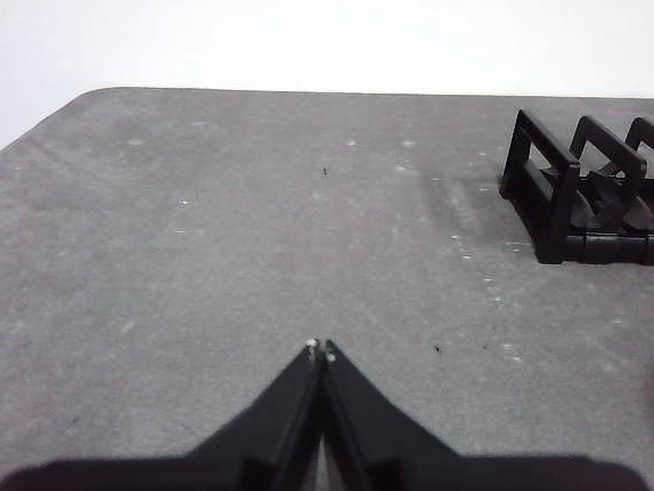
[INFO] estimated 3D distance, pixel [211, 98] to pixel [160, 302]: 450 millimetres.
[INFO] estimated 3D distance, pixel [14, 162] to pixel [432, 280]: 434 millimetres.
[INFO] estimated 3D distance, pixel [425, 63] to pixel [321, 8]: 162 millimetres.
[INFO] pixel [432, 280] camera distance: 364 millimetres.
[INFO] pixel [222, 180] z-depth: 495 millimetres.
